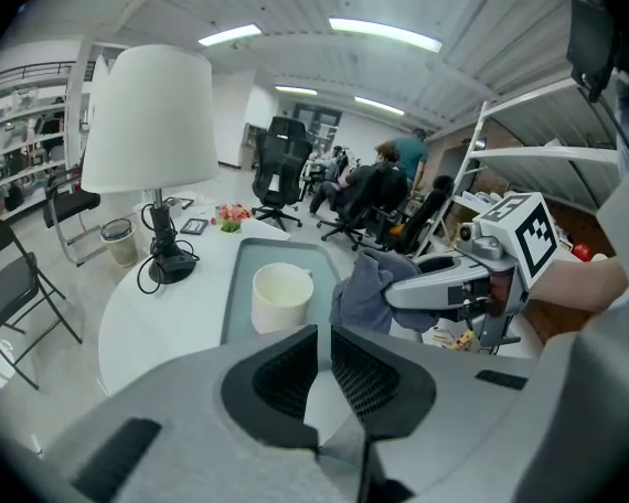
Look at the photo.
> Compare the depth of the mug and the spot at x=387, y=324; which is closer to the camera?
the spot at x=387, y=324
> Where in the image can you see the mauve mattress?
I don't see a mauve mattress.
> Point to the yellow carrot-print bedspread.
I don't see the yellow carrot-print bedspread anywhere in the frame.
